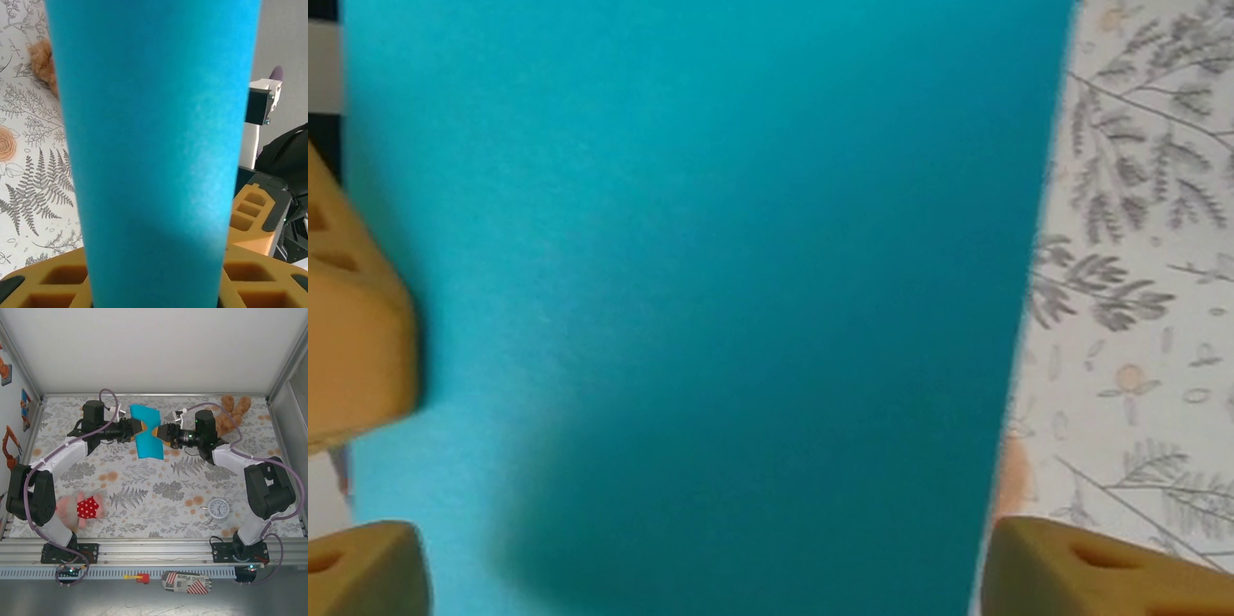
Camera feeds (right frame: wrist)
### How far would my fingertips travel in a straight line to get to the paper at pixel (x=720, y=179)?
roughly 4.4cm

